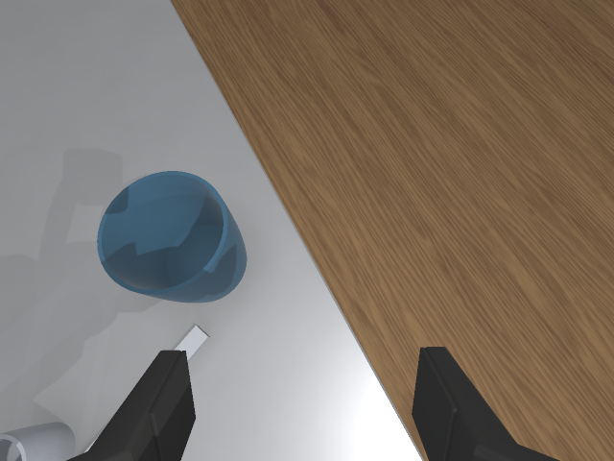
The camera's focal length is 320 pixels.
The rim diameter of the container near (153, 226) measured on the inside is 8.4 cm.
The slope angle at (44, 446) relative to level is 88°.
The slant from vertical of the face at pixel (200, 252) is 90°.
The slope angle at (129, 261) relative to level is 88°.
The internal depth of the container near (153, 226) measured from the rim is 9.1 cm.
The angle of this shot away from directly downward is 19°.
